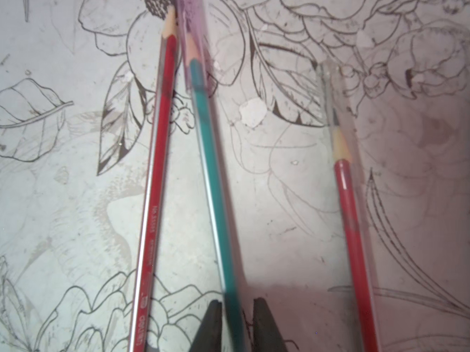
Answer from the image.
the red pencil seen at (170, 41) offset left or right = 30 mm to the left
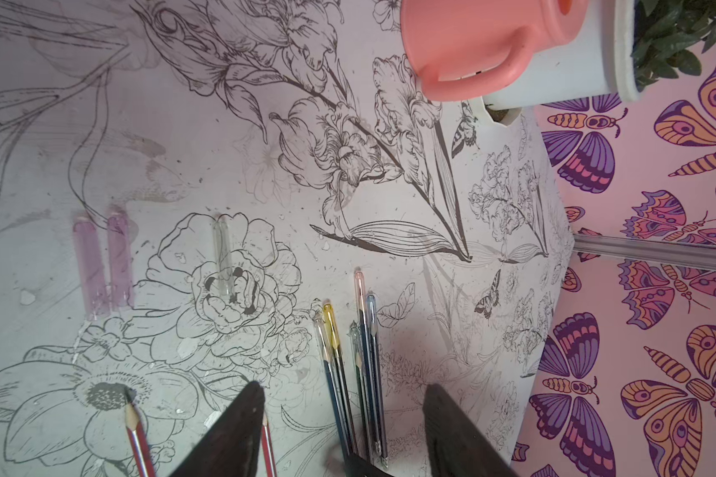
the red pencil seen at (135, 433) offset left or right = 125 mm to the left
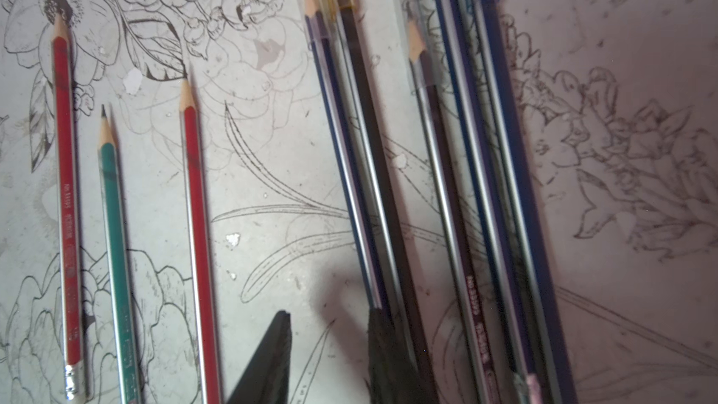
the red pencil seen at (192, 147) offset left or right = 59 mm to the left
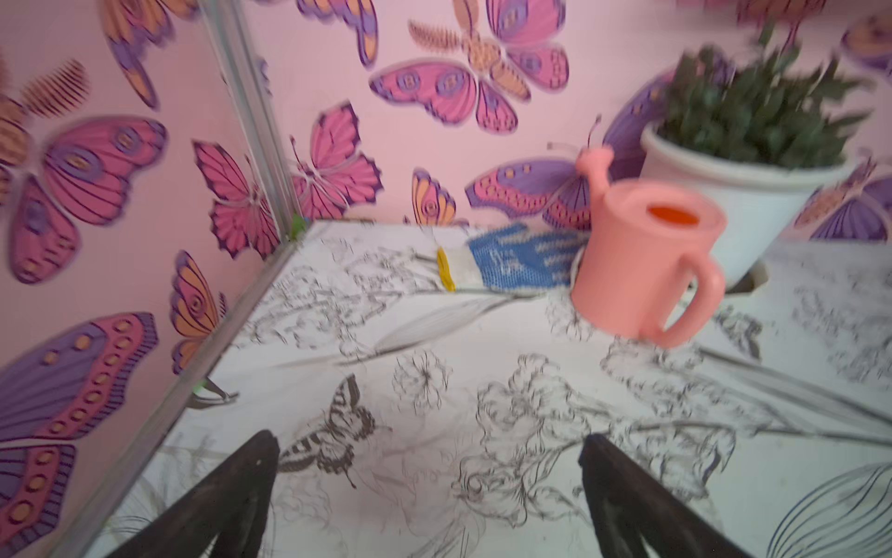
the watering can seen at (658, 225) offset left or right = 187 mm to the right
